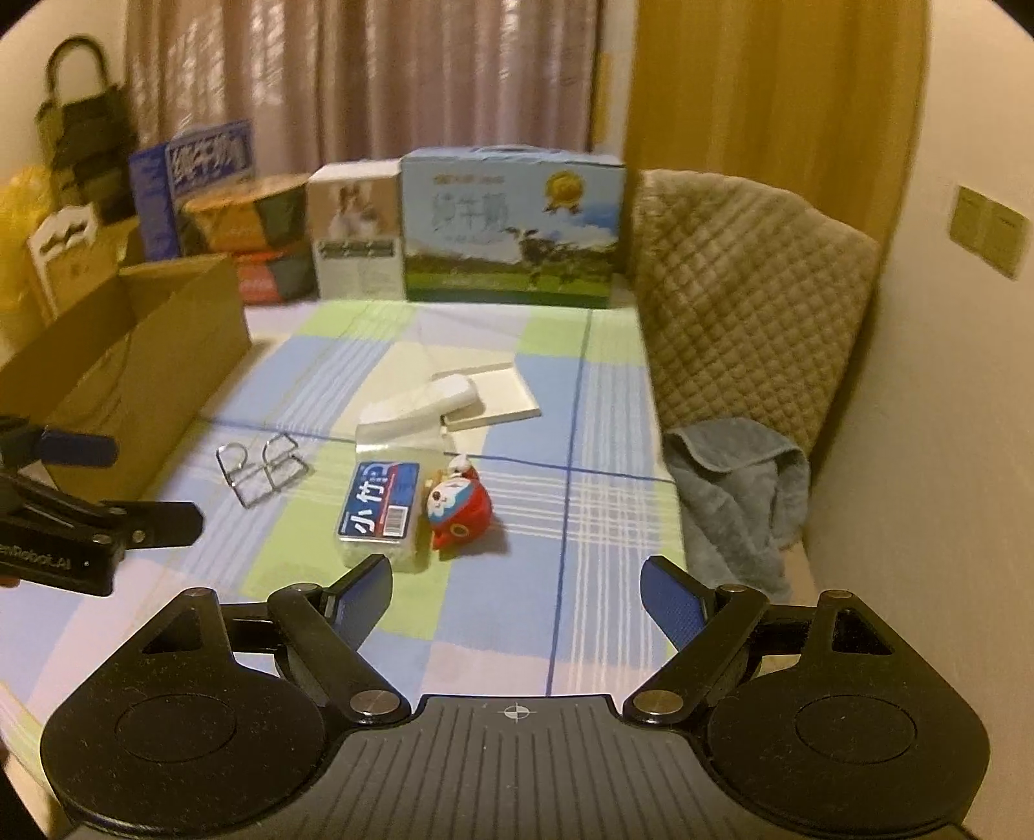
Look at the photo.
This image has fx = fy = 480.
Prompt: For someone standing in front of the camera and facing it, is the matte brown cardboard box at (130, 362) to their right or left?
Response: right

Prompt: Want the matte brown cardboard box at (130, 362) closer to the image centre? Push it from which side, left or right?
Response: left

